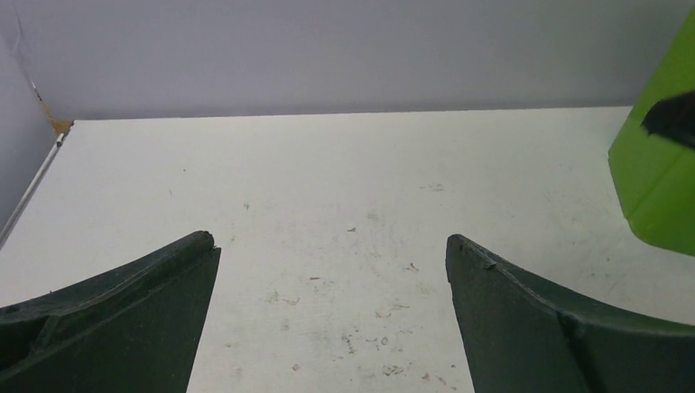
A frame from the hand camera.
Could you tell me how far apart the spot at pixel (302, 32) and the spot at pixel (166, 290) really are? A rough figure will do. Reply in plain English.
The distance is about 599 mm.

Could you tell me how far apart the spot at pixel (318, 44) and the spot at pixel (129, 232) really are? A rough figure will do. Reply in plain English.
The distance is about 407 mm.

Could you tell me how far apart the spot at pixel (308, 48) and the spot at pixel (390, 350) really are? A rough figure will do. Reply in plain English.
The distance is about 484 mm.

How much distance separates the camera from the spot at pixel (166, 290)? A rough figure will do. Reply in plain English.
Looks like 106 mm.

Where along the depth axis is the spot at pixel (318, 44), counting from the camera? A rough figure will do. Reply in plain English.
645 mm, roughly.

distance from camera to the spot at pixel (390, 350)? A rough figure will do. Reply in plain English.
423 mm from the camera.

